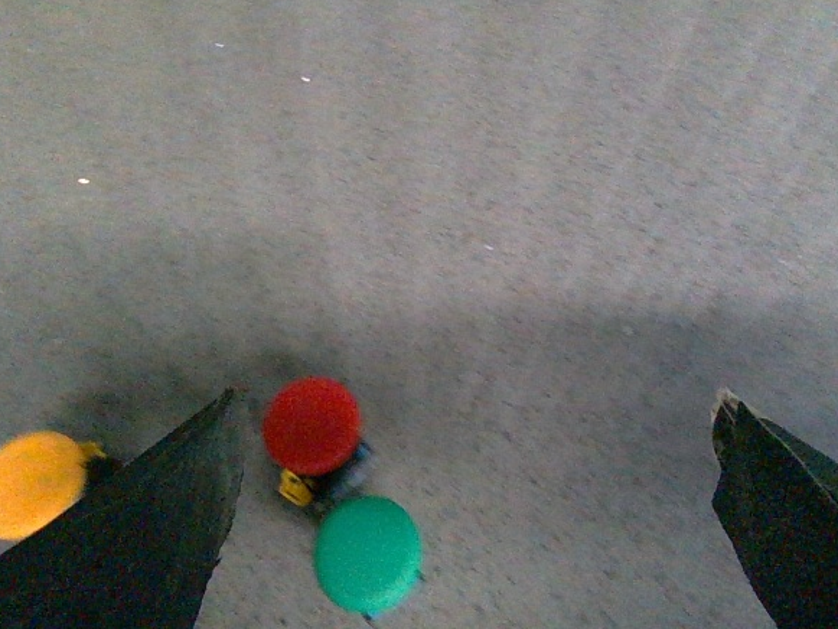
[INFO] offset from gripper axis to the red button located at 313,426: left 4.9 cm, then down 7.5 cm
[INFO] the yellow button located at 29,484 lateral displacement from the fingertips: left 14.7 cm
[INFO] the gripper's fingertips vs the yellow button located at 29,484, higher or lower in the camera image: higher
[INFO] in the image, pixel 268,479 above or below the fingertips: below
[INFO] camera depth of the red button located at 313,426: 20.6 cm
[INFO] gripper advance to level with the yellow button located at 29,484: 6.2 cm
